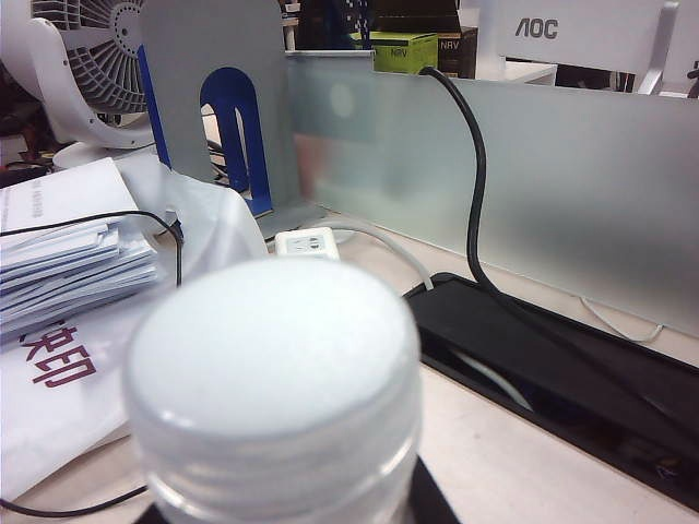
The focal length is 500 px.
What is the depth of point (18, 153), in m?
0.801
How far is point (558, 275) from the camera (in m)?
0.428
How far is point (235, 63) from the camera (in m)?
0.508
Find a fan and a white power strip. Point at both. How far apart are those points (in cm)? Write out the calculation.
Fan: pixel (69, 49), depth: about 56.1 cm
White power strip: pixel (317, 242), depth: about 44.8 cm
Offset in the image plane: about 36.4 cm
Depth offset = 56.1 - 44.8 = 11.3 cm
Distance = sqrt(offset in the image plane^2 + depth offset^2) = sqrt(36.4^2 + 11.3^2) = 38.1 cm
